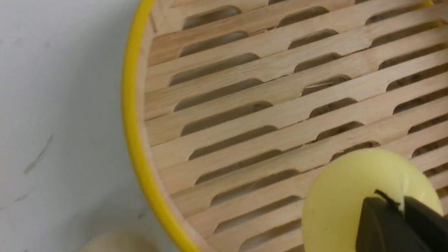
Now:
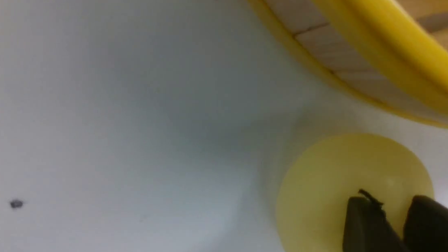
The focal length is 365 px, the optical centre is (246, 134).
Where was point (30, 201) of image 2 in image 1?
out of view
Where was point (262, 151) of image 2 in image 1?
out of view
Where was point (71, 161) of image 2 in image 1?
out of view
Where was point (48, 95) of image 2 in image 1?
out of view
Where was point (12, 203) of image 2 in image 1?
out of view
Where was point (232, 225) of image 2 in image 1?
out of view
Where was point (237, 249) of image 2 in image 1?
out of view
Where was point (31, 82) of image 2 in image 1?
out of view
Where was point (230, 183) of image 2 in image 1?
out of view
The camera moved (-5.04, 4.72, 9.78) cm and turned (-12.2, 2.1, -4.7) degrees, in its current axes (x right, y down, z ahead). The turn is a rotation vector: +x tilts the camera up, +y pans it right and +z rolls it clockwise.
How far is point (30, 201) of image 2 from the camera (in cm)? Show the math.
Same point in image 1: out of view, so can't triangulate
Depth by eye ≈ 13.0 cm
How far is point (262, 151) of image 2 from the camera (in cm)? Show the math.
Same point in image 1: out of view, so can't triangulate
Depth by eye ≈ 14.0 cm
